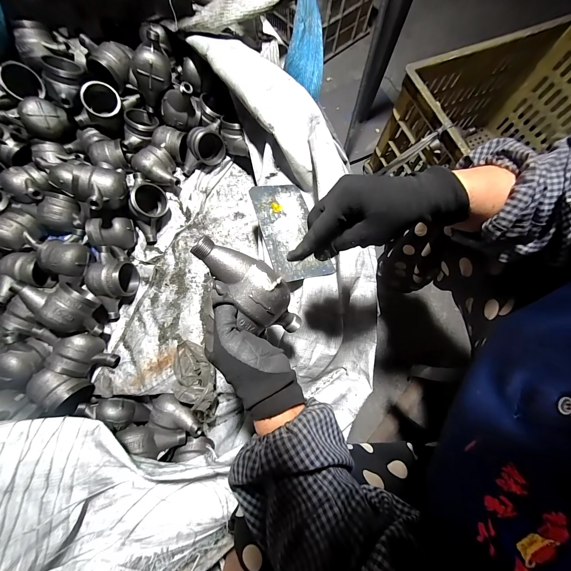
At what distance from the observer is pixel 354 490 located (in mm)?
222

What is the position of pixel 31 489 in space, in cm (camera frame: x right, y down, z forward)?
(-29.6, 23.7, 29.7)

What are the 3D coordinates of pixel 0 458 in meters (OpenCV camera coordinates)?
(-0.328, 0.199, 0.295)

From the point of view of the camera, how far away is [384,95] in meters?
0.943

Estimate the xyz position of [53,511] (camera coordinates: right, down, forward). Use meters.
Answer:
(-0.269, 0.263, 0.297)

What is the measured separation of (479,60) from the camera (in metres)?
0.617

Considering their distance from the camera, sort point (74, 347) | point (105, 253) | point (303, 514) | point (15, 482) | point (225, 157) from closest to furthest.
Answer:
point (303, 514), point (15, 482), point (74, 347), point (105, 253), point (225, 157)

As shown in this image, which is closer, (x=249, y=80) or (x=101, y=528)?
(x=101, y=528)

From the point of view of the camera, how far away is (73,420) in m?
0.355

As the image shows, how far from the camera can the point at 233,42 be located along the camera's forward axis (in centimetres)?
58.2

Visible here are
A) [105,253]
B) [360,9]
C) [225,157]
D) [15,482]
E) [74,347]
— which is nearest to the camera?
[15,482]

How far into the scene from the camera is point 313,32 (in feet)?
1.822

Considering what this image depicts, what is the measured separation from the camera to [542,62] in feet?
2.334

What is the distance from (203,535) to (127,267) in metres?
0.515

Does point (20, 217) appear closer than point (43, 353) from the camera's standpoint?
No

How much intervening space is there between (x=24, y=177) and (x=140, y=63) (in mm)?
372

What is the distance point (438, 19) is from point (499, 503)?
1.659 meters

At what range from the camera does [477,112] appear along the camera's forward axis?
83.3 centimetres

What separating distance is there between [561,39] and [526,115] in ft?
0.578

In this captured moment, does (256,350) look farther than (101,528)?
No

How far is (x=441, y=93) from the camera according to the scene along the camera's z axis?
0.679m

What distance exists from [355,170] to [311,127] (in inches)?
15.80

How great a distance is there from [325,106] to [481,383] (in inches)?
39.04
